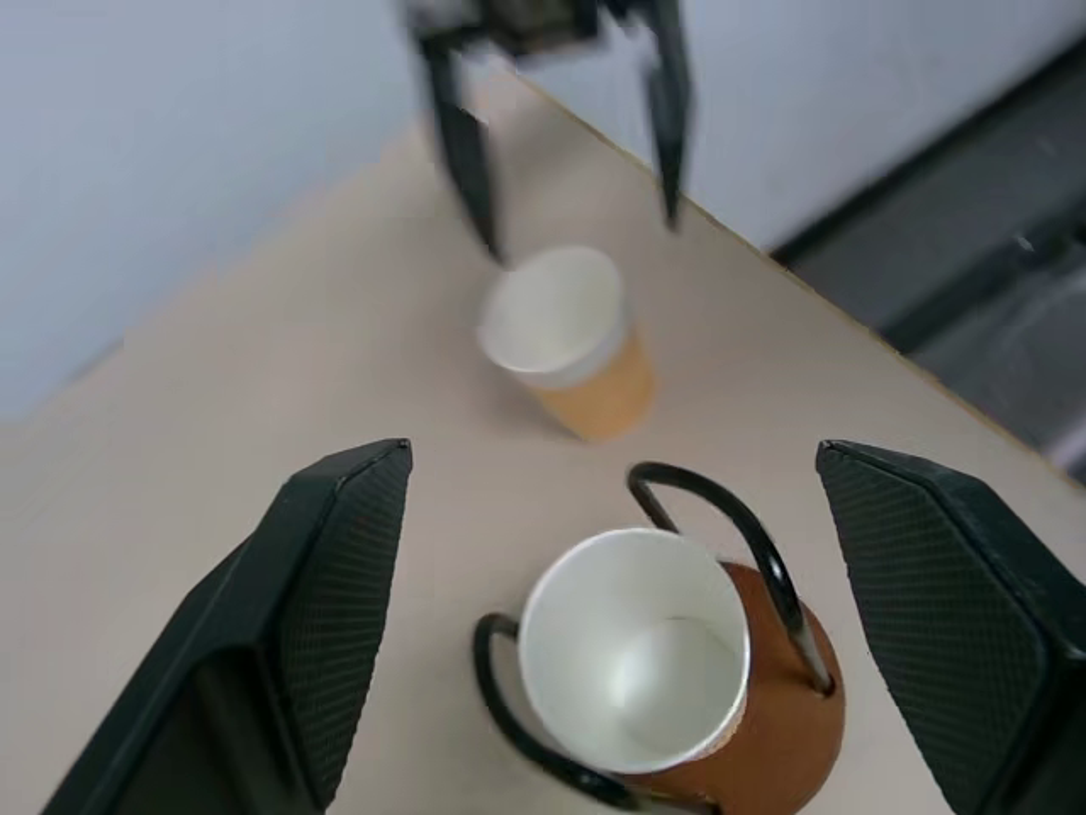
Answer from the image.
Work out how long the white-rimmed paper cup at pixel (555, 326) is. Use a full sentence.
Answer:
Lengthwise, the white-rimmed paper cup at pixel (555, 326) comes in at around 9.7 centimetres.
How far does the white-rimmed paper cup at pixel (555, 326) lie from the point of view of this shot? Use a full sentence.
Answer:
The estimated depth of the white-rimmed paper cup at pixel (555, 326) from the camera is 30.8 centimetres.
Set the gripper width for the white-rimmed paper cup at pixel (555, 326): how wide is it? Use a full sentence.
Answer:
The span of the white-rimmed paper cup at pixel (555, 326) from edge to edge is 6.3 centimetres.
